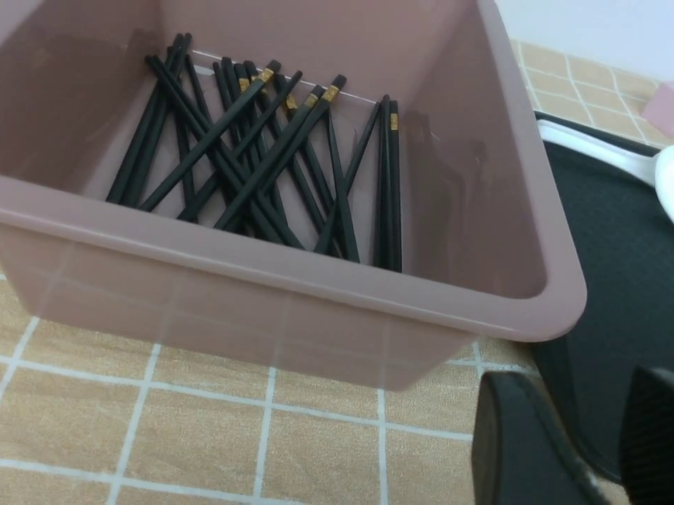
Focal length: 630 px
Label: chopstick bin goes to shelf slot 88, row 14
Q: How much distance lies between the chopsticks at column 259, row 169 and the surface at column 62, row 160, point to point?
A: Best guess: 9.7 cm.
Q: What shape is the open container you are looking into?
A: Rectangular with rounded corners
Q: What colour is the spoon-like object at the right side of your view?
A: It is white.
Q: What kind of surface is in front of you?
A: It is a tan surface with a grid of pale lines, like a tiled or checked tabletop.
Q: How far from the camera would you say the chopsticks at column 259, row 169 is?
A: About 33.2 cm.
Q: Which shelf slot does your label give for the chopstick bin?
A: Slot 88
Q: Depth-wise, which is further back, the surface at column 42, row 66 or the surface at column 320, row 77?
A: the surface at column 320, row 77
